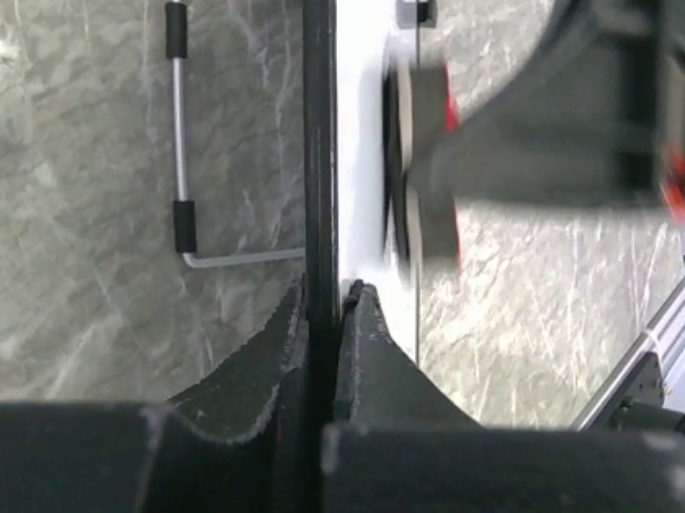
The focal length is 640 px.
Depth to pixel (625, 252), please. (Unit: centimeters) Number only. 66
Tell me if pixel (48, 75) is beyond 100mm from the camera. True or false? True.
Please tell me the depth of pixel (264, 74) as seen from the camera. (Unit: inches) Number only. 14
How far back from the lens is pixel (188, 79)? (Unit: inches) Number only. 13
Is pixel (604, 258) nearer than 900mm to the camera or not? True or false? True.
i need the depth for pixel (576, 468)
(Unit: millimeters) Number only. 33
